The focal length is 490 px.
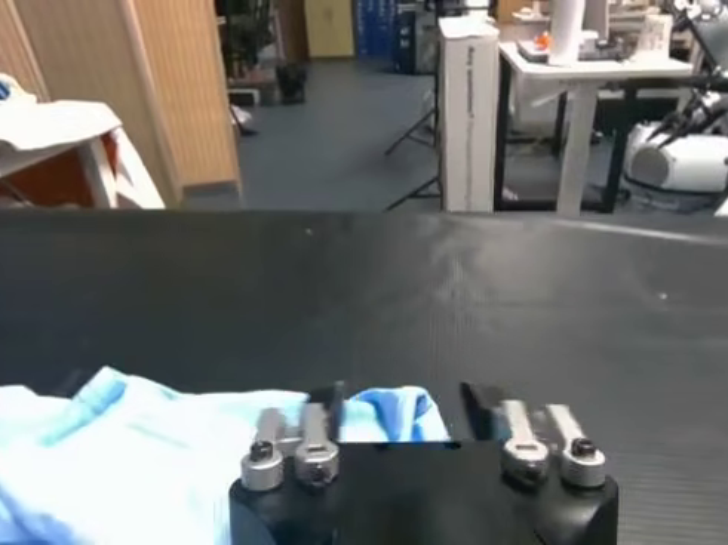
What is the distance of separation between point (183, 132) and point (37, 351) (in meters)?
2.300

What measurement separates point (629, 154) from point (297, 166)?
196.6 centimetres

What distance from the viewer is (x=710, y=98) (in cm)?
162.8

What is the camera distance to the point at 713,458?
217mm

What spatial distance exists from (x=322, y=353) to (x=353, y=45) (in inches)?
309.87

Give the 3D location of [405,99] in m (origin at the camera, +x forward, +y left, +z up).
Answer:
(4.727, -0.405, 1.665)

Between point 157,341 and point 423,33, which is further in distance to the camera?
point 423,33

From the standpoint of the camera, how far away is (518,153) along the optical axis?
3.113 m

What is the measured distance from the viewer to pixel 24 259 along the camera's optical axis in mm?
440

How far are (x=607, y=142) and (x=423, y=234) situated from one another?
313.9 centimetres

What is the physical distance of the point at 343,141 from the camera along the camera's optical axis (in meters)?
3.653

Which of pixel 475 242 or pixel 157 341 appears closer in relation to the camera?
pixel 157 341

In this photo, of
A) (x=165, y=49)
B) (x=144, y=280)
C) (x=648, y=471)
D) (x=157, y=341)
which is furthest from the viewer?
(x=165, y=49)

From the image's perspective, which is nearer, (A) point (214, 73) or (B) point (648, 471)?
(B) point (648, 471)

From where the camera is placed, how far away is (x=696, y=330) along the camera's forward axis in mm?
291

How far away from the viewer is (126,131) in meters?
2.124

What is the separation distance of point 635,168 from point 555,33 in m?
1.624

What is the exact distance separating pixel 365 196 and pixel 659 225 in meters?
2.348

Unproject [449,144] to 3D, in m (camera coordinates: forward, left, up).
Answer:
(1.114, -0.197, 0.292)

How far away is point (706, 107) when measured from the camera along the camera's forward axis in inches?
63.80

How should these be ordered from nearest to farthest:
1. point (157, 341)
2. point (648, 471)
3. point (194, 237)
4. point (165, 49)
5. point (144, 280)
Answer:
point (648, 471), point (157, 341), point (144, 280), point (194, 237), point (165, 49)

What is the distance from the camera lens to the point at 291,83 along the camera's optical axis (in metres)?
4.890

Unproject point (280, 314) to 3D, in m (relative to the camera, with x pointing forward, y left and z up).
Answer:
(0.341, 0.057, -0.029)
